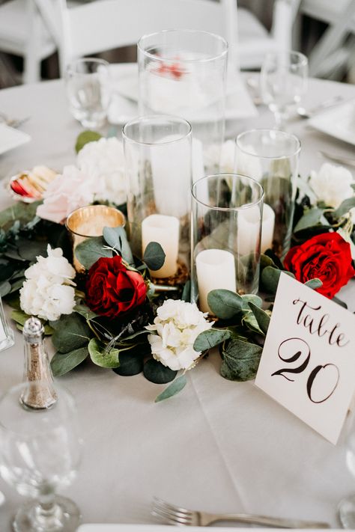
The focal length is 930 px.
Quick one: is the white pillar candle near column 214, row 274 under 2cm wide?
no
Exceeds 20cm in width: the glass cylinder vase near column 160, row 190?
no
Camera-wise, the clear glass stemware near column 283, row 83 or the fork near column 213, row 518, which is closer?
the fork
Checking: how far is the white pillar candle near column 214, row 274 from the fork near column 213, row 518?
28.5cm
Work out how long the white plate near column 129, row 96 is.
23.5cm
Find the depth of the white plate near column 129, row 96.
152.2cm
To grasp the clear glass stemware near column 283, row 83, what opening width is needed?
7.4cm
